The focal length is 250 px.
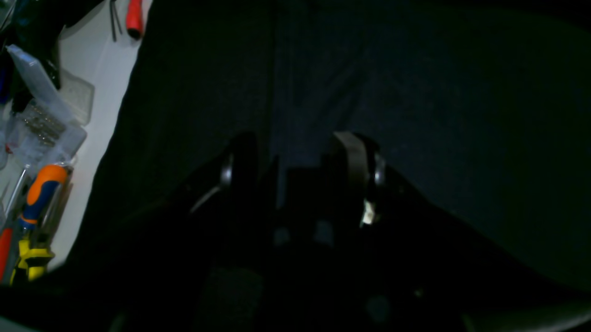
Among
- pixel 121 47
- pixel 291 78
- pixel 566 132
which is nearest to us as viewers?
pixel 566 132

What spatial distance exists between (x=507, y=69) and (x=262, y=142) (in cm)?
21.1

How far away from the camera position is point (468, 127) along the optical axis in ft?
0.634

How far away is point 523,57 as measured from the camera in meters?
0.197

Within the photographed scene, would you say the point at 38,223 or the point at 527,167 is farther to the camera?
the point at 38,223

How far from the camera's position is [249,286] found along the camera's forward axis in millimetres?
199

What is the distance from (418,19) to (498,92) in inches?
3.94

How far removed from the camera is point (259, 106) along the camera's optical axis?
24.6 cm

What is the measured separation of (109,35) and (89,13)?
0.084m

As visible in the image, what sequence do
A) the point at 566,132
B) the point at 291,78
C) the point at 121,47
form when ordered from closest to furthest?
the point at 566,132 → the point at 291,78 → the point at 121,47

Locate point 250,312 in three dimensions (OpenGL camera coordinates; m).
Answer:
(-0.038, -0.111, -0.193)

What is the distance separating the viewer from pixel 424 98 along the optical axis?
20.9 centimetres

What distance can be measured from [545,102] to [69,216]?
45.6 cm

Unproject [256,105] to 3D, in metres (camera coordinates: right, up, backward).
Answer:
(-0.043, 0.062, -0.247)

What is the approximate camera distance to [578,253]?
0.155 meters

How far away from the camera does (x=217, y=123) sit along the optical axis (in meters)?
0.253

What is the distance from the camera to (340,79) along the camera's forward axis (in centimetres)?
23.3

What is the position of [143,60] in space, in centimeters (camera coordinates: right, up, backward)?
(-19.6, 13.5, -31.1)

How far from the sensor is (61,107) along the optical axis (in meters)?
0.283

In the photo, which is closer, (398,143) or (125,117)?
(398,143)

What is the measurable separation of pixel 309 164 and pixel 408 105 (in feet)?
0.320

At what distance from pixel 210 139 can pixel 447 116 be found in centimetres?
21.3

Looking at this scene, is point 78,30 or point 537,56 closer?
point 537,56
